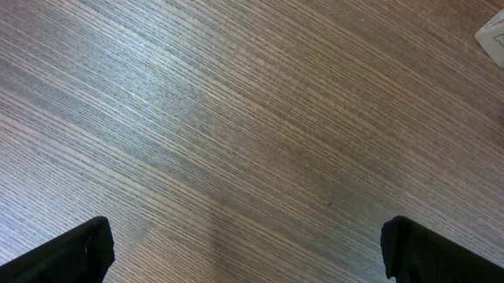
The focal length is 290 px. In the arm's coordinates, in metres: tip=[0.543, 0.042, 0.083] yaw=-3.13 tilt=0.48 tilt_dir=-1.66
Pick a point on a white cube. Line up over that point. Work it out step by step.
White cube: pixel (503, 37)
Spot straight below the gripper: (243, 184)
Gap right in the picture ≈ 0.161 m
Gap up in the picture ≈ 0.096 m
Picture right, in the arm's axes = (cos(yaw), sin(yaw)) = (cos(-3.13), sin(-3.13)) = (-1.000, -0.012)
Picture up, in the arm's axes = (-sin(yaw), cos(yaw)) = (0.012, -1.000)
Move = gap right × picture right + gap up × picture up = 0.161 × (-1.000, -0.012) + 0.096 × (0.012, -1.000) = (-0.160, -0.098) m
Target = tip + move = (0.543, 0.042) + (-0.160, -0.098) = (0.383, -0.056) m
Length of the move = √((-0.160)² + (-0.098)²) = 0.188 m
Lined up before moving (within 0.02 m)? 0.188 ≥ 0.02, so no
